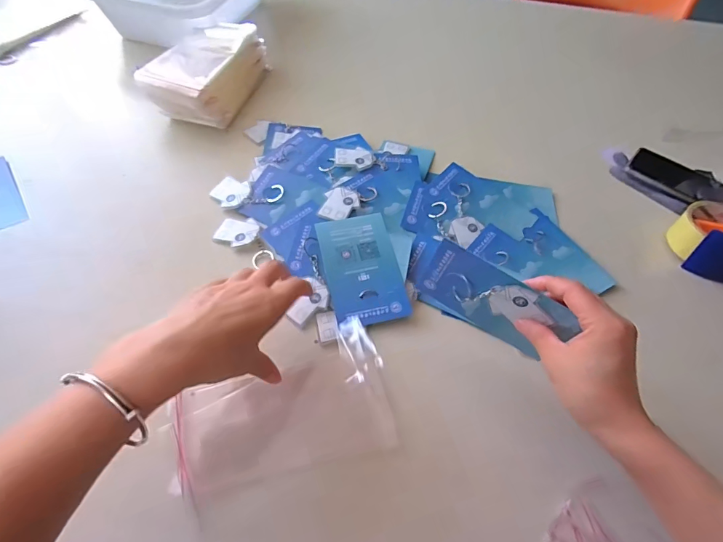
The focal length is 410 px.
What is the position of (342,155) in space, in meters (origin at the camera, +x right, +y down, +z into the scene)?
(-0.025, -0.155, 0.556)

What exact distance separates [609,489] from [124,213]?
62.0cm

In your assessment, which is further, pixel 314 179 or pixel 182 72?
pixel 182 72

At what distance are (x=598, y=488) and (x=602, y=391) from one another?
0.11 metres

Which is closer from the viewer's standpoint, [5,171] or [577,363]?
[577,363]

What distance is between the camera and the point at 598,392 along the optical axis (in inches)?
11.53

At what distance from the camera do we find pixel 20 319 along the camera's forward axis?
1.461 feet

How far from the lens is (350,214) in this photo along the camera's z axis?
50.7 centimetres

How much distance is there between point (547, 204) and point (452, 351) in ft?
0.87

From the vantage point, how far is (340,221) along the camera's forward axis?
0.49 metres

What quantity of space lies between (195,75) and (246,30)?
0.467 feet

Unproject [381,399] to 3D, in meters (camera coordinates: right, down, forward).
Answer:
(0.020, 0.126, 0.405)

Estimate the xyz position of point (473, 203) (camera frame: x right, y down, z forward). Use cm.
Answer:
(14.4, -8.6, 53.2)

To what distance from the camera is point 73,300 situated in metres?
0.48

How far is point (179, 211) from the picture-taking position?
1.885ft

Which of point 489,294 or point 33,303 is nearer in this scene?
point 489,294

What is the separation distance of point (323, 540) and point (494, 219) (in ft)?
1.29

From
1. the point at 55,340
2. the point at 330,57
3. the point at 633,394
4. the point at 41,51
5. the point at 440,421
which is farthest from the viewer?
the point at 330,57

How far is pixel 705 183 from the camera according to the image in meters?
0.63

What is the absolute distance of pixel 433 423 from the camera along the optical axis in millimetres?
393

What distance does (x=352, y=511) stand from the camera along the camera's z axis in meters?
0.37

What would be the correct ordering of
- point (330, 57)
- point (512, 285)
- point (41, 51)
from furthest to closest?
point (330, 57), point (41, 51), point (512, 285)

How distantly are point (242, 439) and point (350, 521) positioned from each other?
4.68 inches
